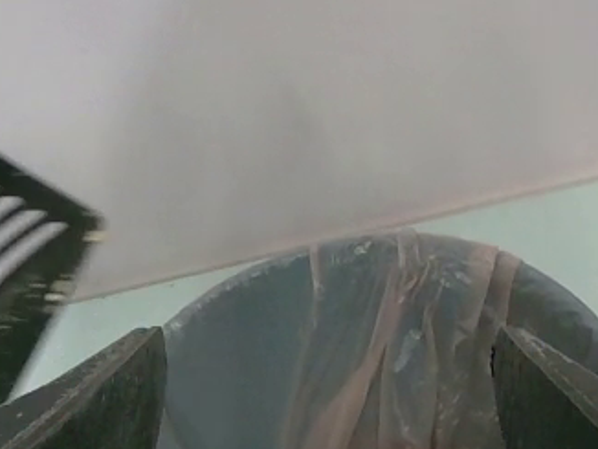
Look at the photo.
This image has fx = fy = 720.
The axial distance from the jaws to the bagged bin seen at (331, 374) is 11.1cm.
